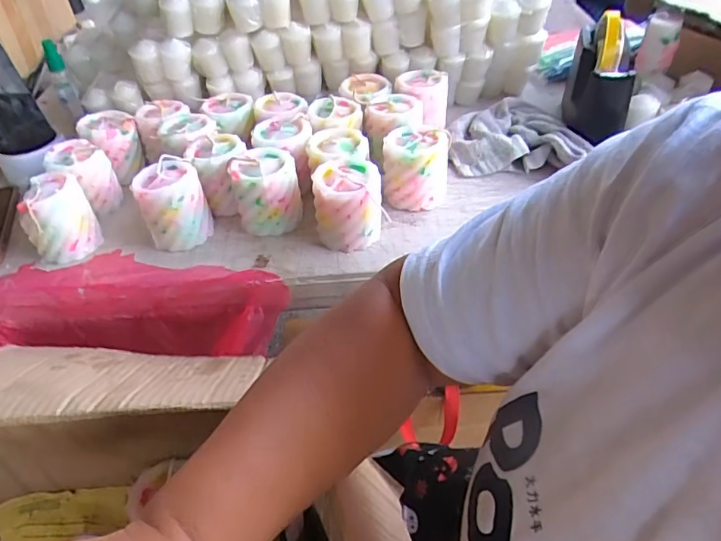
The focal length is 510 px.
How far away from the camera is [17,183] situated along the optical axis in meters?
0.653

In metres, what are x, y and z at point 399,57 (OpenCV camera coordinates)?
(0.052, -0.288, 0.696)

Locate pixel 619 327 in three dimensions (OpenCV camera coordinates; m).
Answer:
(0.112, 0.025, 0.226)

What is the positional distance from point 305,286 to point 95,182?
284 mm

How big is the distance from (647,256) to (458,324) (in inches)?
4.07

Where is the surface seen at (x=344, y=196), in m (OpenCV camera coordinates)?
(-0.016, -0.070, 0.483)

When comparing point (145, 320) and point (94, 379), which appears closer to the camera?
point (94, 379)

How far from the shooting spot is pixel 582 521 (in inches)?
8.39

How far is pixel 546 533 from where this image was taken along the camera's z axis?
0.223 metres

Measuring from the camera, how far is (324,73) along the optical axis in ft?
2.302

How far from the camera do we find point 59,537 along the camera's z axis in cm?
43.3

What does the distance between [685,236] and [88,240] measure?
0.538m

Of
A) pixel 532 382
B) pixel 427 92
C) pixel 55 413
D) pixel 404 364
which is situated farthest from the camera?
pixel 427 92

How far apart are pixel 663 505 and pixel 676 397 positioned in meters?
0.040

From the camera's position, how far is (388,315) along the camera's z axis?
1.041ft

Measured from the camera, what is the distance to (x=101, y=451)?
405mm

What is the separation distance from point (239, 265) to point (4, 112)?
39.1 cm

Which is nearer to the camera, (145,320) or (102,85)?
(145,320)

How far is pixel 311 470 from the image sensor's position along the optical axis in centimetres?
28.2

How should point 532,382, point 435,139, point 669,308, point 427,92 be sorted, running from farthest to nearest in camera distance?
point 427,92 → point 435,139 → point 532,382 → point 669,308

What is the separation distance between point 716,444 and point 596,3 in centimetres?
148.1

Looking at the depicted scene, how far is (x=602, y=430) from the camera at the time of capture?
0.220 meters
